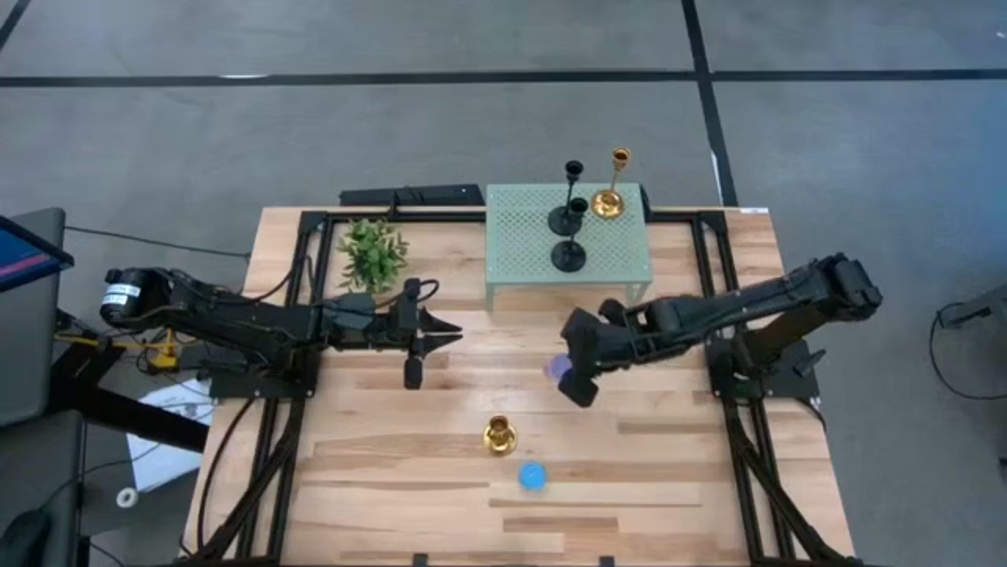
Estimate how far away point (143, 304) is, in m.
0.736
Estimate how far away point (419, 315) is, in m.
0.840
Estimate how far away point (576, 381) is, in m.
0.784
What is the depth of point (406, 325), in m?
0.767
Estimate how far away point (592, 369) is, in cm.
81.0
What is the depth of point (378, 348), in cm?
82.0
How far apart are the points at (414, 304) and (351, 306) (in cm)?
13.5
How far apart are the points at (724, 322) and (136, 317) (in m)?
0.813
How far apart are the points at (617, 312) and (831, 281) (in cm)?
31.0
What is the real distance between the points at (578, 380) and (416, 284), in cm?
31.0
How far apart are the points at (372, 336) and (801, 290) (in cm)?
62.1
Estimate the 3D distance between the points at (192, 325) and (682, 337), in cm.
74.2
